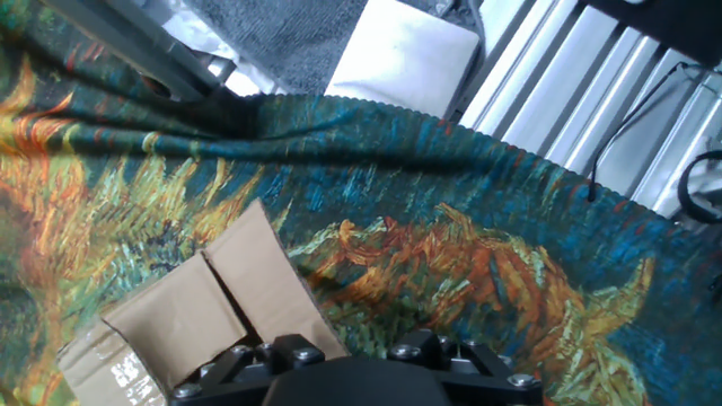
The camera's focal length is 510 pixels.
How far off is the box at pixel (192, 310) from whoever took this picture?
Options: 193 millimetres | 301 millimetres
301 millimetres
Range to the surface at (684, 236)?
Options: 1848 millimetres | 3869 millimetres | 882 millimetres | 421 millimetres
421 millimetres
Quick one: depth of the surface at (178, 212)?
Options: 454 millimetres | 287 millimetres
454 millimetres
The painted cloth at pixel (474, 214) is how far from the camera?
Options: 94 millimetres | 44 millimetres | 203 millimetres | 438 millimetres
438 millimetres
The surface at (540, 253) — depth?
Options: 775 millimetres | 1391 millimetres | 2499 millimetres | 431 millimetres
431 millimetres
